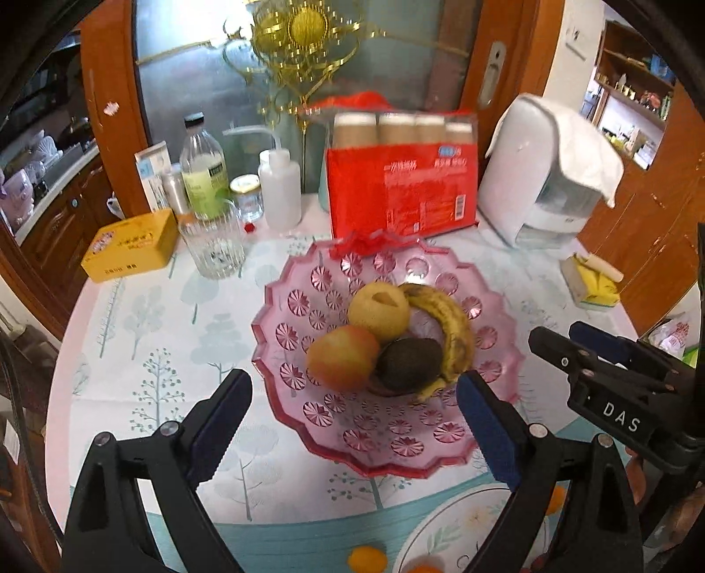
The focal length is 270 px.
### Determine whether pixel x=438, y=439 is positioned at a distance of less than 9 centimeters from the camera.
no

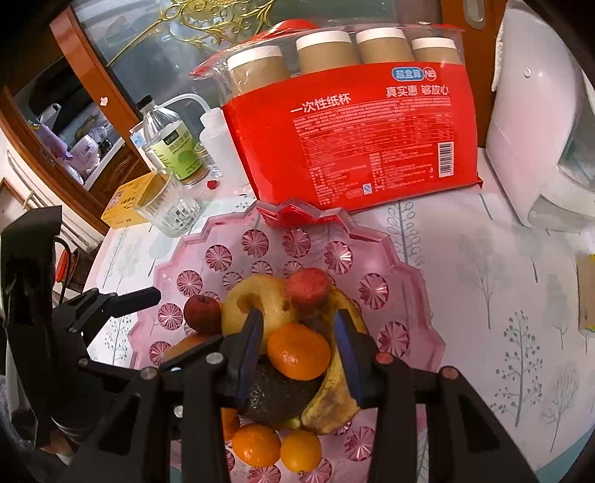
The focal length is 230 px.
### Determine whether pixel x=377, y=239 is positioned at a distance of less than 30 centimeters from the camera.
yes

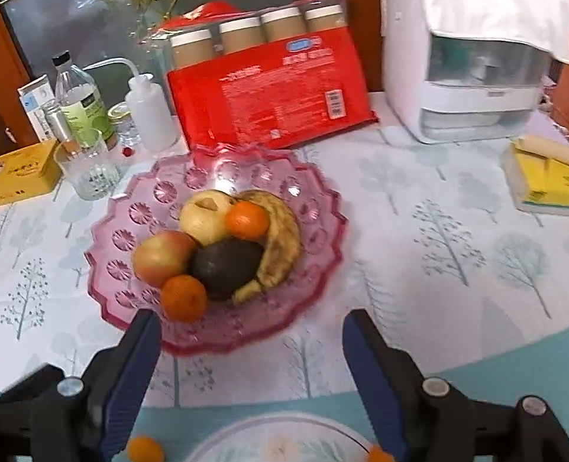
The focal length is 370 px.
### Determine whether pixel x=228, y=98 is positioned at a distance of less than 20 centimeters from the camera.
no

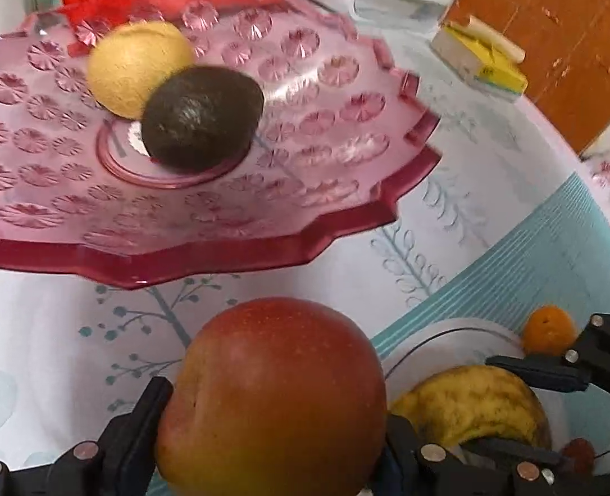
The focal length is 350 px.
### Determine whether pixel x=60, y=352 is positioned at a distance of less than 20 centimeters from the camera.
yes

